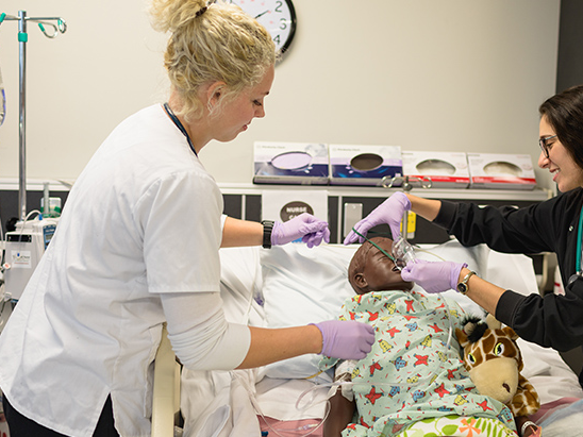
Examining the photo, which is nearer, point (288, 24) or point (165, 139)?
point (165, 139)

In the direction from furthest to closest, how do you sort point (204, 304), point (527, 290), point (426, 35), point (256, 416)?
point (426, 35)
point (527, 290)
point (256, 416)
point (204, 304)

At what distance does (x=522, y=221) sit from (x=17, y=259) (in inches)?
65.6

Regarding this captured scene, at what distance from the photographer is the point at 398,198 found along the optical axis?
190cm

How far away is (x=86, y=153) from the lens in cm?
241

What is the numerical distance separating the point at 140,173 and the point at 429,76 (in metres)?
1.74

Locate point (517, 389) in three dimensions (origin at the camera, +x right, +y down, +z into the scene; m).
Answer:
(0.64, 0.49, 1.59)

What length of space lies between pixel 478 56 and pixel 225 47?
5.64 ft

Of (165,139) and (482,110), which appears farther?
(482,110)

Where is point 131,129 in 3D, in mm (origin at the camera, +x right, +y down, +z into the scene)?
(-329, -185, 1226)

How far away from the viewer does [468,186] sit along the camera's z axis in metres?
2.43

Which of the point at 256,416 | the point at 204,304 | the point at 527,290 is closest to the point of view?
the point at 204,304

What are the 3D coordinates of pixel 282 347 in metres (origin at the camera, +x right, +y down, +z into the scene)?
(-0.02, 0.28, 1.26)

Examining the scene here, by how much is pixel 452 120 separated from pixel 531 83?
0.41 m

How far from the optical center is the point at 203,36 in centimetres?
115

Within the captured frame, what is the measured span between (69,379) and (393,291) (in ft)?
3.14

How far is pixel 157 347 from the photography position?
1290 mm

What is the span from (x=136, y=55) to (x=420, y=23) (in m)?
1.21

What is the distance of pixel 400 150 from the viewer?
2450mm

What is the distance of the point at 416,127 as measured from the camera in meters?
2.52

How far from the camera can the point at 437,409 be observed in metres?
1.39

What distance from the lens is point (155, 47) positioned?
2.37 m

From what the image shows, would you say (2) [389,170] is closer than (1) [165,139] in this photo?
No
